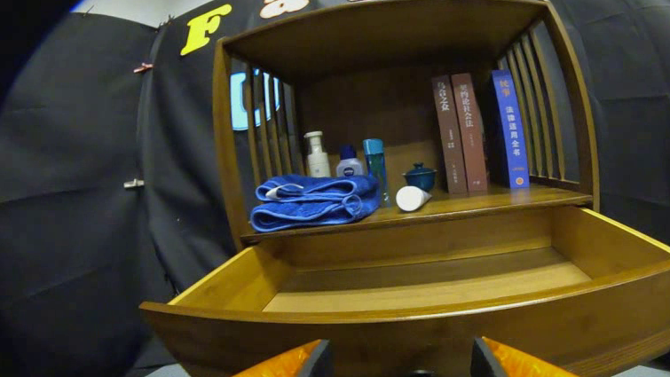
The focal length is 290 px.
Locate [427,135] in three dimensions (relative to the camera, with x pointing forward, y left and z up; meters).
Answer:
(0.691, -0.223, 0.158)

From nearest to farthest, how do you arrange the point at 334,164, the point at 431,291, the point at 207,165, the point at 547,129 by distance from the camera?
the point at 431,291, the point at 547,129, the point at 334,164, the point at 207,165

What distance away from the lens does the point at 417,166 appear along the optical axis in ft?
1.98

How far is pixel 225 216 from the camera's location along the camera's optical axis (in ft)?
3.98

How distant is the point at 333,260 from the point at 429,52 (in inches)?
21.64

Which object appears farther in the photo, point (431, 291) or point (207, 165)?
point (207, 165)

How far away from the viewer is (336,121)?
0.75 meters

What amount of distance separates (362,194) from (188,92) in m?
1.18

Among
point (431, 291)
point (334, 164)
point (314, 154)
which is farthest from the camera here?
point (334, 164)

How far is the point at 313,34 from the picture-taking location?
1.454 feet

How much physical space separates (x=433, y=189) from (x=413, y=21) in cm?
42.7

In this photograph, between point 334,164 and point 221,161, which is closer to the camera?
point 221,161

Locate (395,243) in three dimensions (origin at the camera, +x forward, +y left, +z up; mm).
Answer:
(481, -102, -108)

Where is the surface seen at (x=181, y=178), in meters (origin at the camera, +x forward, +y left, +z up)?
(1.203, 0.710, 0.077)

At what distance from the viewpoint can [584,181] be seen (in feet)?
1.01

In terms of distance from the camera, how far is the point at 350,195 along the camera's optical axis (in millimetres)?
404

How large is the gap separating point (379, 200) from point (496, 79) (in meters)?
0.35

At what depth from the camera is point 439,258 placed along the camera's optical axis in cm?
46.0

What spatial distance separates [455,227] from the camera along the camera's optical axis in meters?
0.45

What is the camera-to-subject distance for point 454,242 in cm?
44.9

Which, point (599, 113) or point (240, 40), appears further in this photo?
point (599, 113)

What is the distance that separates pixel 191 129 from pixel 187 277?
0.77m

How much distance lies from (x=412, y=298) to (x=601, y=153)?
87.2cm
